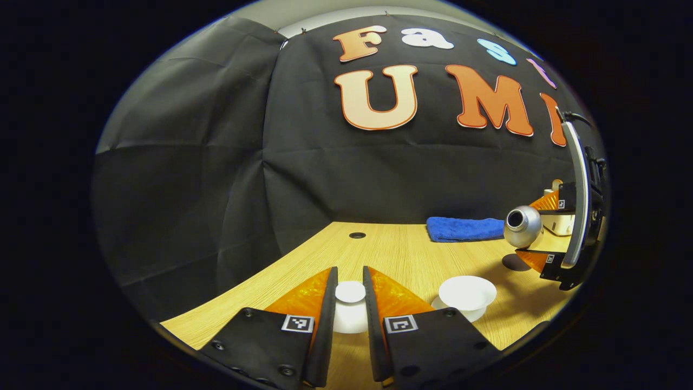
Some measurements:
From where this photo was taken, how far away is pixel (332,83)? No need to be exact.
22 inches
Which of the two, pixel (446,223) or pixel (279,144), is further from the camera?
Pixel (279,144)
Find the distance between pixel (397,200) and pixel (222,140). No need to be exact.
27 inches
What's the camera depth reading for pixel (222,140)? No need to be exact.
18 inches
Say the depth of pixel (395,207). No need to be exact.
26 inches
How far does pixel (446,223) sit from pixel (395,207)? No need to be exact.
8 inches
